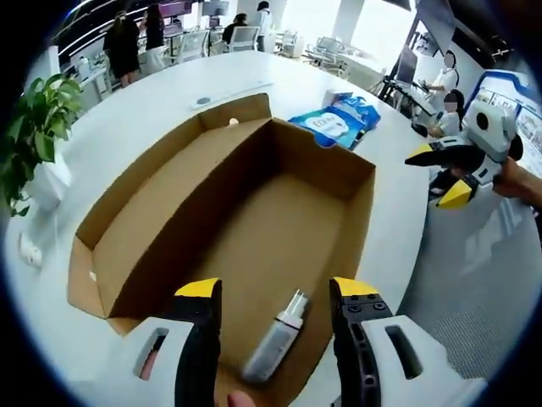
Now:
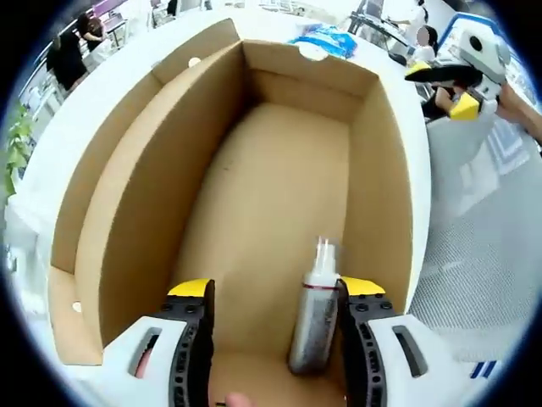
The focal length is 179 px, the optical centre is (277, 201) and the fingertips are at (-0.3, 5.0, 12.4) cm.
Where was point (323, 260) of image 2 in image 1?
[294, 306]
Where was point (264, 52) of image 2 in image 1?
[287, 133]
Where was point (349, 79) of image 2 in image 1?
[349, 167]
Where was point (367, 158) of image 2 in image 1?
[347, 239]
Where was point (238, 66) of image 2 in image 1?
[266, 139]
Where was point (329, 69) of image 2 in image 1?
[335, 156]
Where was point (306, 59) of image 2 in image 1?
[317, 146]
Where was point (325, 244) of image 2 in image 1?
[301, 295]
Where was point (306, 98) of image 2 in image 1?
[315, 176]
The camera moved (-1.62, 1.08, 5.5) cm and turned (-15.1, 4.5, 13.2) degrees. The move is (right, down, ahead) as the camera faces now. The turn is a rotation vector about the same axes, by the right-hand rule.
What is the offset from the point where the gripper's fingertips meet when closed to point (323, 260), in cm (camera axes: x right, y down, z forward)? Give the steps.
Match in image 1: (294, 306)
Lens distortion: noticeable, but triangulation still works here
Without the rotation = (294, 306) rotated by (15.1, -4.5, -13.2) degrees = (295, 246)
Shift in x = 295 - 323 = -28 px
Pixels from centre = 295 - 277 = 18 px
Depth = (focal length * move right - pixels from centre * move ahead) / shift = (179 * (-1.62) - 18 * 5.5) / (-28) = (-289.98 - 99) / (-28) = -388.98 / (-28) = 13.9 cm
Right of the camera: about 3.7 cm
Down from the camera: about 4.9 cm
Offset = (right, down, depth) - fingertips = (3.7, 4.9, 13.9) - (-0.3, 5.0, 12.4) = (4.0, -0.1, 1.5) cm
Would the fingertips close on that exact spot? maybe
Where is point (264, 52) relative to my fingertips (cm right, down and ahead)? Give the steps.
Match in image 1: (287, 133)
Lens distortion: too large to triangulate
Depth by eye: about 14.0 cm
Right of the camera: about -1.4 cm
Down from the camera: about -15.7 cm
Offset = (right, down, depth) - fingertips = (-1.4, -15.7, 14.0) - (-0.3, 5.0, 12.4) = (-1.1, -20.7, 1.6) cm
Would the fingertips close on that exact spot? no
